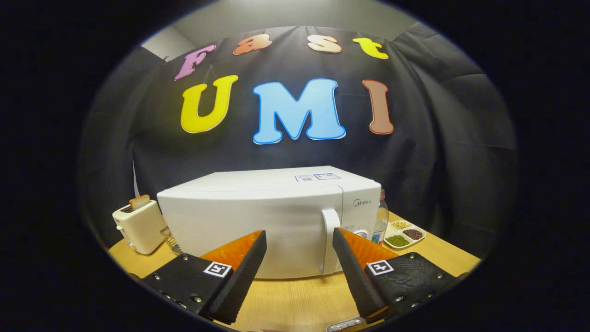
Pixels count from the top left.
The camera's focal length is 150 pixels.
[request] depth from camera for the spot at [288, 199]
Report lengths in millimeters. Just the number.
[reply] 202
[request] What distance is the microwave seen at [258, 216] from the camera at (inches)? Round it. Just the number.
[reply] 8
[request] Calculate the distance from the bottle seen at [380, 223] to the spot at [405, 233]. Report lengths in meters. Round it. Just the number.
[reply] 0.22
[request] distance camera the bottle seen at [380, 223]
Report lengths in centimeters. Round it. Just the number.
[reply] 26
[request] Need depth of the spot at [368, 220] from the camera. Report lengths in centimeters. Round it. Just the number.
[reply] 22
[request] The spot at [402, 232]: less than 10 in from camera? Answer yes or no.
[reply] No
